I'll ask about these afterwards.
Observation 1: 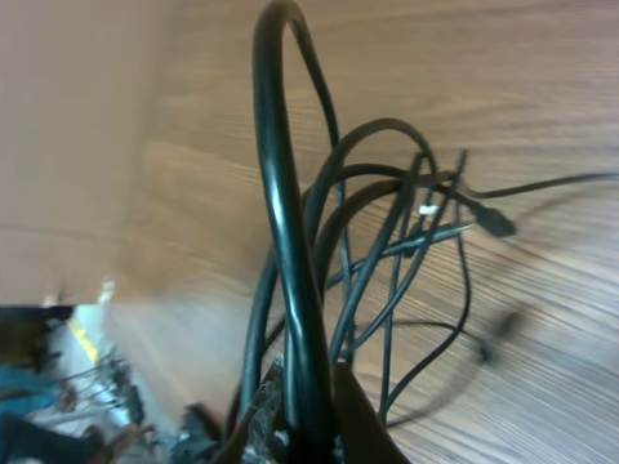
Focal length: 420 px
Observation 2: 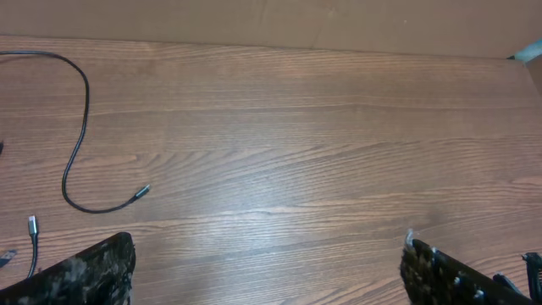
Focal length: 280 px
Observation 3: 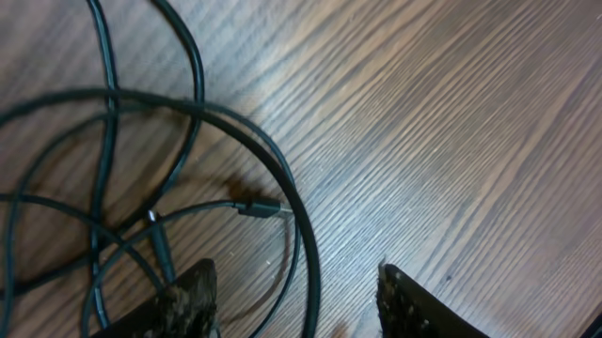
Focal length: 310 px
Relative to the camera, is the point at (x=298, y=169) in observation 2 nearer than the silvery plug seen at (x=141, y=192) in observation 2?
no
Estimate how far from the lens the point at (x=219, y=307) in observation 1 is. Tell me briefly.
Depth: 62.8cm.
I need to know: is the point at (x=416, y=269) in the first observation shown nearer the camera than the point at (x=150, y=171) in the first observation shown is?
yes
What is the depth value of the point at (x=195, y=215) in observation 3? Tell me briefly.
The point at (x=195, y=215) in observation 3 sits about 16.8cm away.
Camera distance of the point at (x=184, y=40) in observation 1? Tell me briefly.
The depth is 81.7cm.
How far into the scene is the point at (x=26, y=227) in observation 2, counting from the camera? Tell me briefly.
Close to 42.8cm.
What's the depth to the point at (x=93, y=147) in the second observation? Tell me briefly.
48.9cm.
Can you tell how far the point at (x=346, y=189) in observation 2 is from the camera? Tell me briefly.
Roughly 58.2cm from the viewpoint.
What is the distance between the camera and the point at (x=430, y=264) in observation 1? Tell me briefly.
Its depth is about 40.4cm.
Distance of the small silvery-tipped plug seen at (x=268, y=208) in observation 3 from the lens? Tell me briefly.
17.2cm.
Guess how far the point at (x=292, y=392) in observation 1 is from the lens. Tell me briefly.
Looks like 7.6cm.
